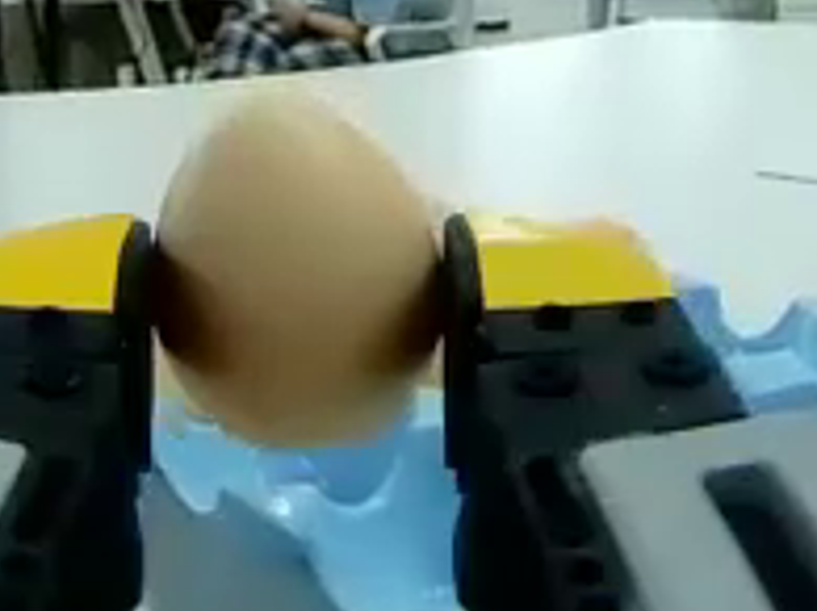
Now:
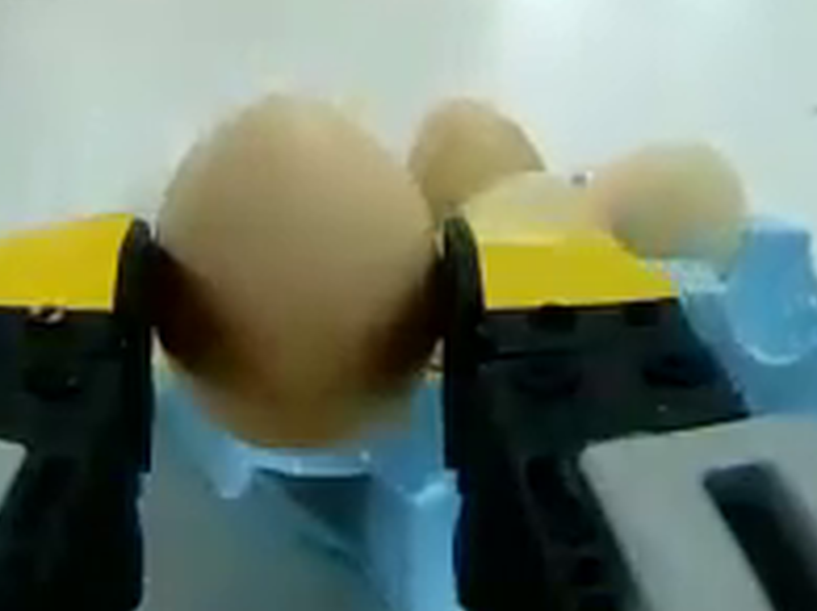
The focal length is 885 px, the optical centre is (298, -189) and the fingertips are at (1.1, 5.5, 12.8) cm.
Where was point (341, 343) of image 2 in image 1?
[338, 352]
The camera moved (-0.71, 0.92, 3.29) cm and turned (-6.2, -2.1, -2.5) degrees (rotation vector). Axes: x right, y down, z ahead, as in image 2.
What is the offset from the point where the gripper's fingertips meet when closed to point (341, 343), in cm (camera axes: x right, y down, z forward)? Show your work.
Match in image 1: (338, 352)
Lens distortion: too large to triangulate
Depth by eye ~ 9.2 cm
Right of the camera ~ 0.5 cm
Down from the camera ~ 6.4 cm
From the fingertips = (right, down, depth) - fingertips = (0.5, 6.4, 9.2) - (1.1, 5.5, 12.8) = (-0.6, 0.9, -3.6) cm
Between the fingers? maybe
